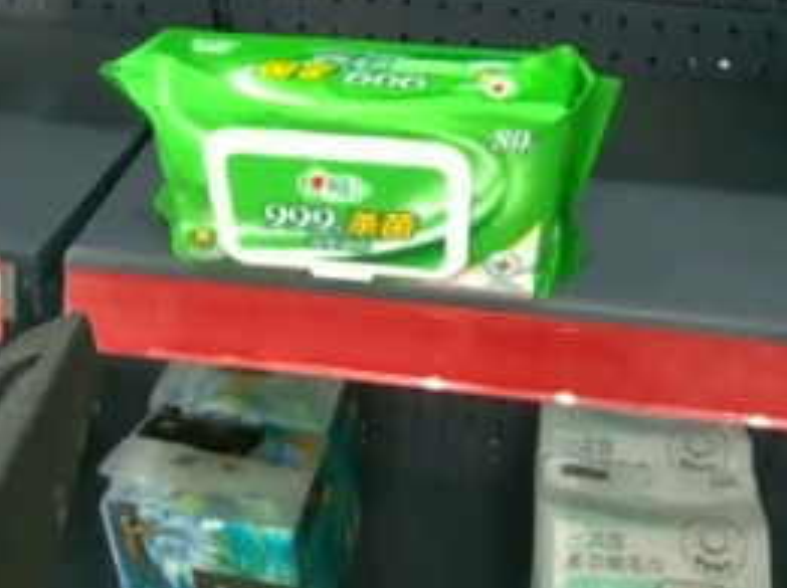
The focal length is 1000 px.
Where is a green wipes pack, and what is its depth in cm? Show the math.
Pixel: (366, 158)
Opposite edges: (160, 152), (587, 173)
Apparent span = √((587 − 160)² + (173 − 152)²) = 428 px
Physical span ≈ 18.8 cm
Depth = focal length × physical span ÷ apparent span = 1000 × 18.8 ÷ 428 = 43.9 cm
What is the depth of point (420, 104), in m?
0.40
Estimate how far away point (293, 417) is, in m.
0.70
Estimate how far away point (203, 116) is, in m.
0.42
